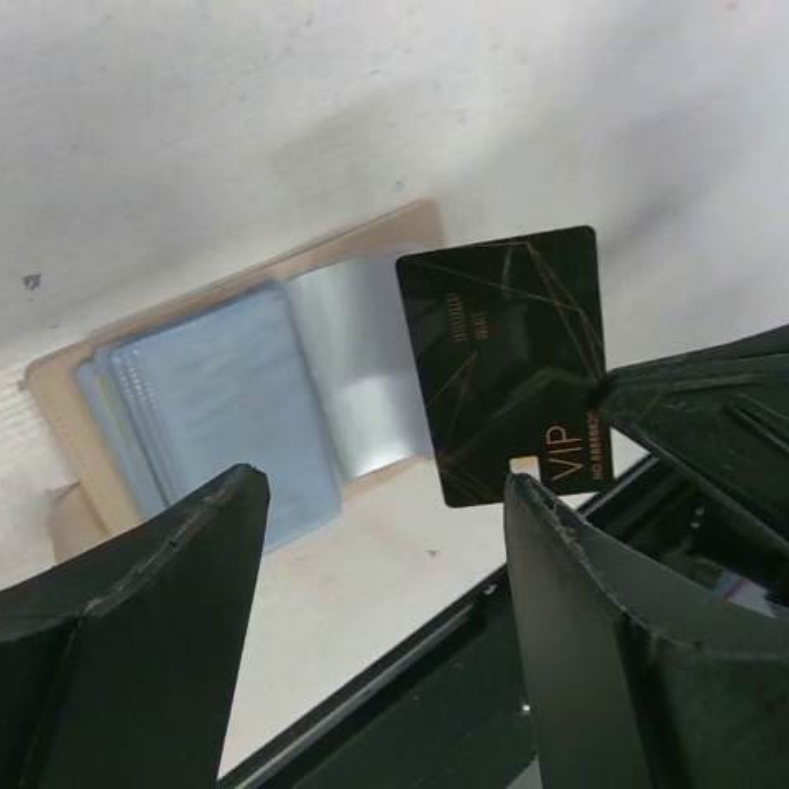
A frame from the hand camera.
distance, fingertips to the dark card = 76 mm
